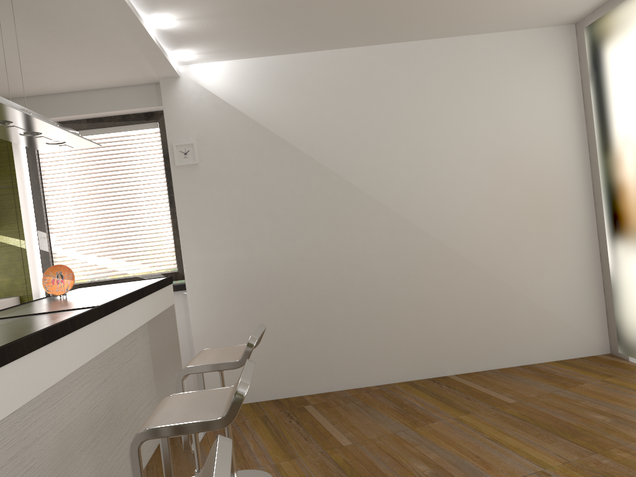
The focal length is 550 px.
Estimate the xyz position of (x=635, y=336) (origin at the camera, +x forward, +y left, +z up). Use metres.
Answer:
(4.21, -2.42, -0.75)

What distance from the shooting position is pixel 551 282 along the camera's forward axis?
457 cm

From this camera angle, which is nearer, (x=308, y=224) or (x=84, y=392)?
(x=84, y=392)

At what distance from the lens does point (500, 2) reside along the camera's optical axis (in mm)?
3832

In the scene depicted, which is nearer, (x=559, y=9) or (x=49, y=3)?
(x=49, y=3)

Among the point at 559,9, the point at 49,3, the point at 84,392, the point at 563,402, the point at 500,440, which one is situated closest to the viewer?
the point at 84,392

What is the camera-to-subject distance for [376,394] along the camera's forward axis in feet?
14.1

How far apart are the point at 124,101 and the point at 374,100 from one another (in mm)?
2030

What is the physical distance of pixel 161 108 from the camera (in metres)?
4.56

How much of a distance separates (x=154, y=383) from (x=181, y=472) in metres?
0.78

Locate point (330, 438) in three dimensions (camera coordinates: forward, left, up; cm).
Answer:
(354, -8, -128)

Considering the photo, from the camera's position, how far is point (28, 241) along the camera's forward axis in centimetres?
451

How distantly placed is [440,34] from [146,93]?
94.7 inches

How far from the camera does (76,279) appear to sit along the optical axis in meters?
4.67

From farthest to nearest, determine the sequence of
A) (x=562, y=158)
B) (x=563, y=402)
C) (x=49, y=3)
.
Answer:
1. (x=562, y=158)
2. (x=563, y=402)
3. (x=49, y=3)

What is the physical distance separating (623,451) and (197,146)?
3.51m

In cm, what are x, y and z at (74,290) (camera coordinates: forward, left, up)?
(369, 163, -35)

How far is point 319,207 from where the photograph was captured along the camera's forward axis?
4458mm

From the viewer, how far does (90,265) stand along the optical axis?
467cm

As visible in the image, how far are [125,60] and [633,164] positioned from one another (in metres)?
3.69

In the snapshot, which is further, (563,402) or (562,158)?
(562,158)

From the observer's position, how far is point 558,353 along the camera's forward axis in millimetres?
4590

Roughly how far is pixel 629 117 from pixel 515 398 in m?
2.17
